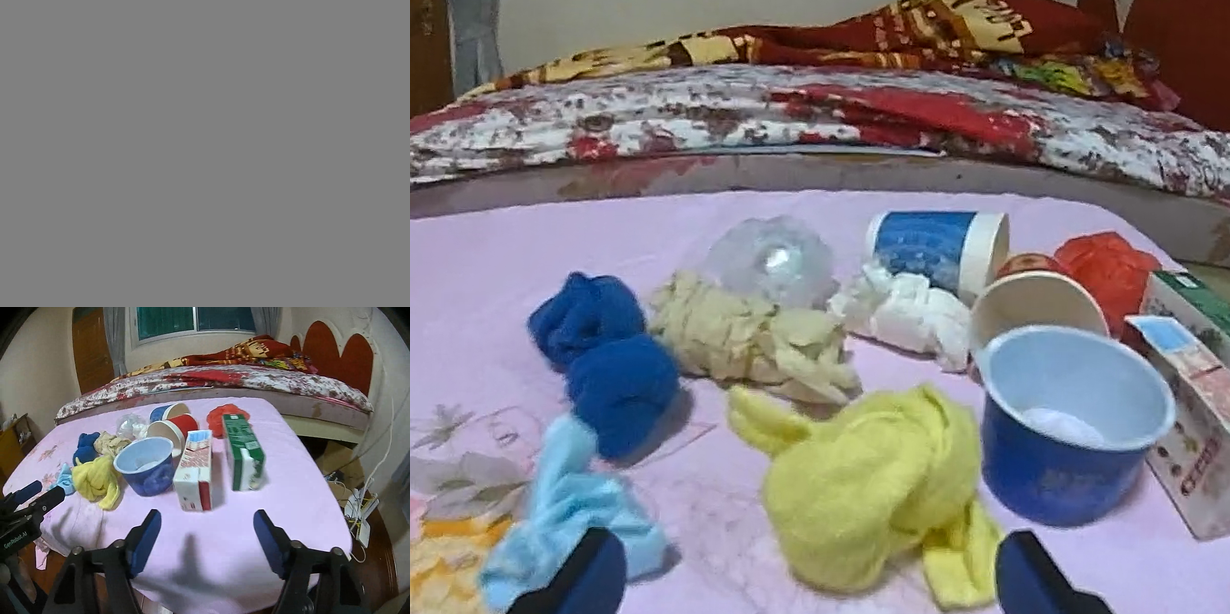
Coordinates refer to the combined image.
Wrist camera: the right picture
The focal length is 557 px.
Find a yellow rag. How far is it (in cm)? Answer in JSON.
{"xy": [875, 487], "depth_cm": 15.7}
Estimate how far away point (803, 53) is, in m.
1.203
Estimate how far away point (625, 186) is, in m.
0.582
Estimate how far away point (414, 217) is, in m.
0.560
